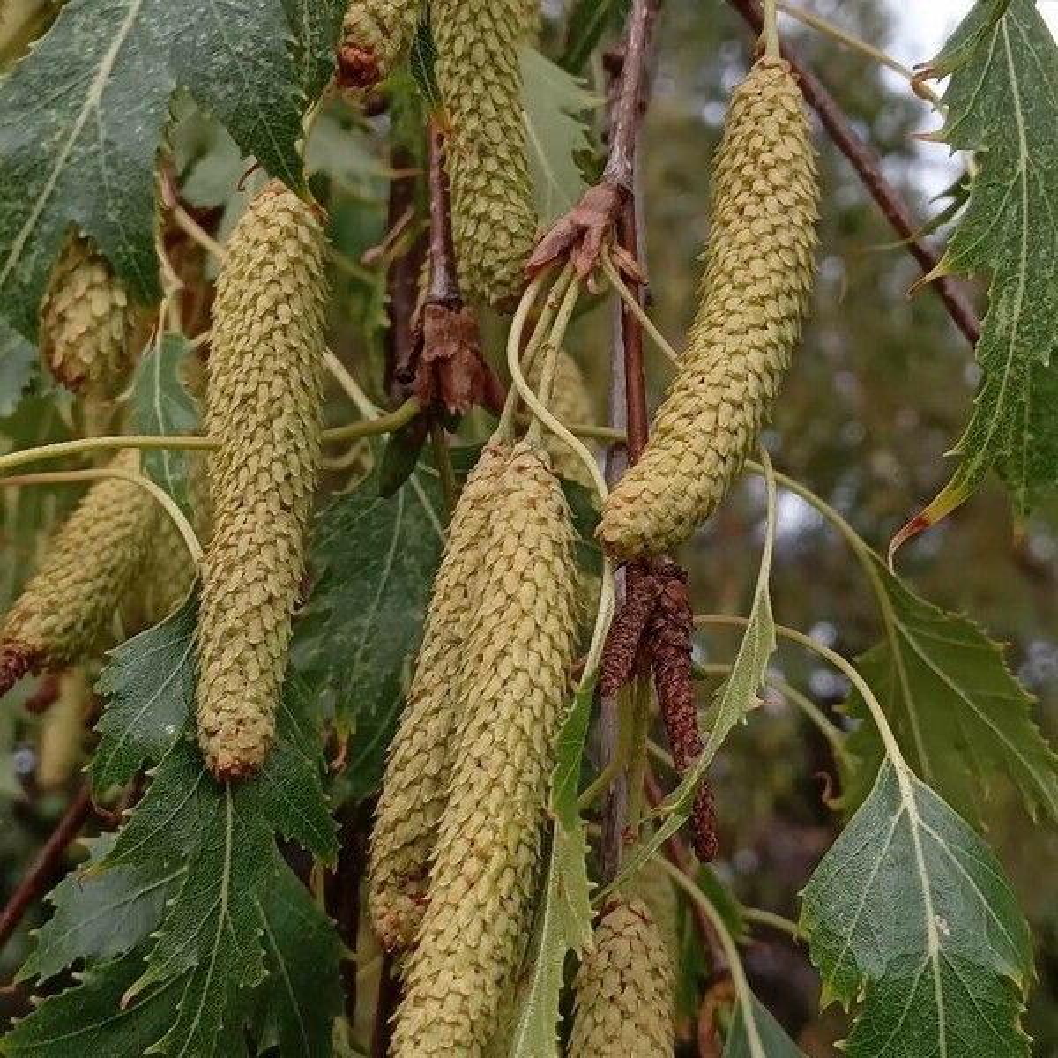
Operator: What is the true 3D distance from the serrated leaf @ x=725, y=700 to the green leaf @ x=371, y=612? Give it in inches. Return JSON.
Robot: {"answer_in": 1.6}
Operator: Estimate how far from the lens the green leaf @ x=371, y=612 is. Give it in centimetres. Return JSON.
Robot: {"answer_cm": 16.8}
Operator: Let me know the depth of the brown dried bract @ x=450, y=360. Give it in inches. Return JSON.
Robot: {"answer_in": 5.7}
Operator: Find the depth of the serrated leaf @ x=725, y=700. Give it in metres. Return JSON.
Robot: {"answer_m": 0.134}
